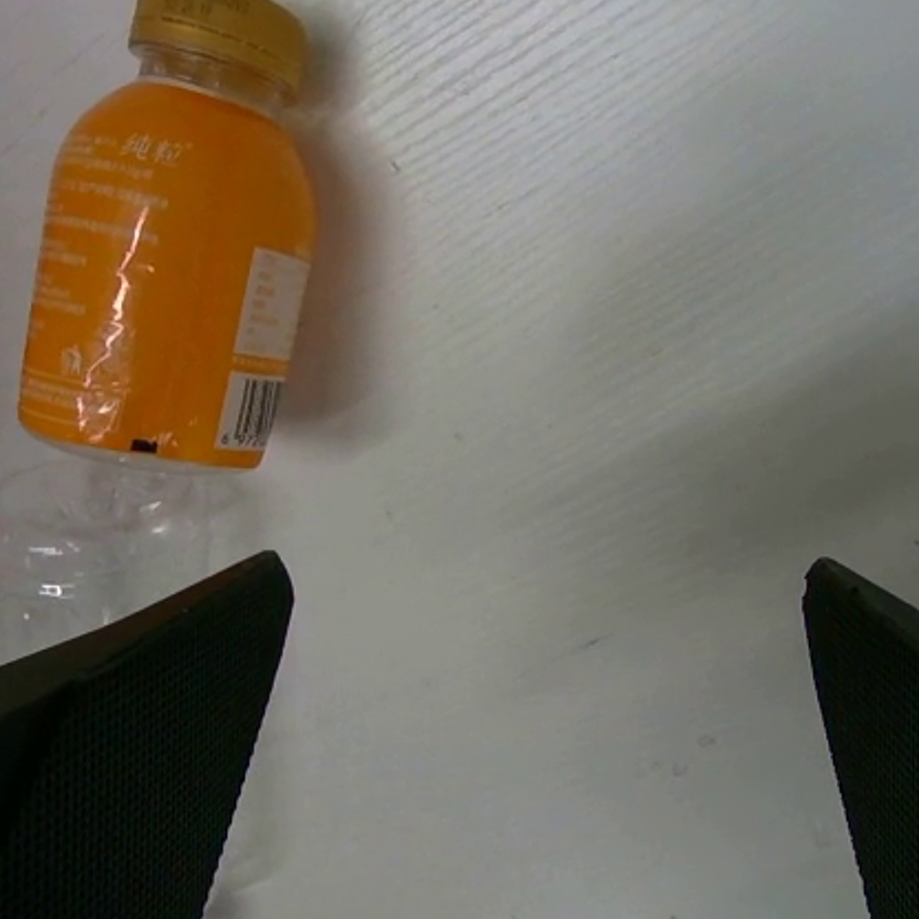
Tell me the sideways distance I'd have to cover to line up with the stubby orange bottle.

8.7cm left.

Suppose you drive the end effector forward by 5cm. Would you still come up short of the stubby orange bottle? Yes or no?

Yes.

